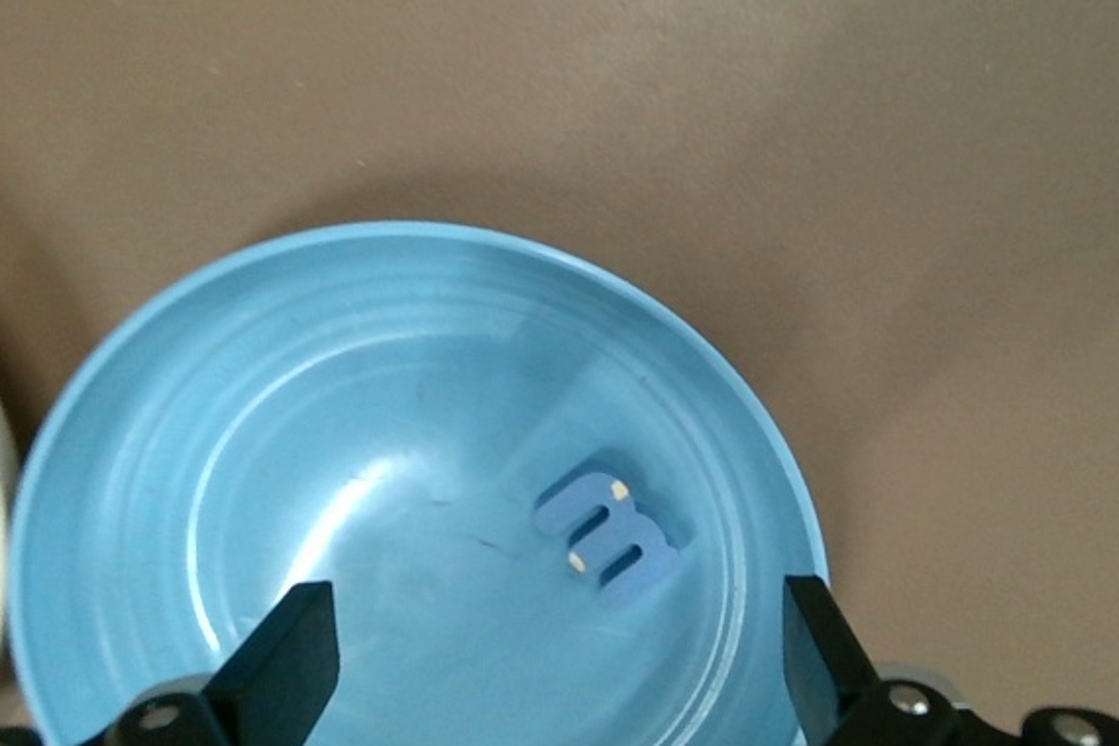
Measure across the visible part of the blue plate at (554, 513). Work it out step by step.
True size ≈ 18.4 cm
Edges: (18, 502), (809, 502)
Size in pixels = 809 - 18 = 791 px
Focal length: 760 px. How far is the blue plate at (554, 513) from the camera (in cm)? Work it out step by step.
Depth = focal length × true size / size in pixels = 760 × 18.4 / 791 = 17.7 cm
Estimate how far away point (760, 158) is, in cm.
18.9
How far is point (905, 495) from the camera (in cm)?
20.4
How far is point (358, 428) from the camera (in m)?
0.20
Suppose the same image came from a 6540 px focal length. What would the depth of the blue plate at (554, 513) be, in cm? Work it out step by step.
Depth = focal length × true size / size in pixels = 6540 × 18.4 / 791 = 152.1 cm
